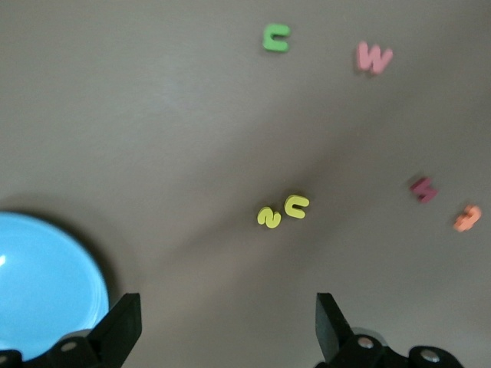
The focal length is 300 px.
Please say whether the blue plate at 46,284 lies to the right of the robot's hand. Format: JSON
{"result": false}
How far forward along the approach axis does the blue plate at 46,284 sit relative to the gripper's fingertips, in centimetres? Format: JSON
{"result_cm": 15.7}
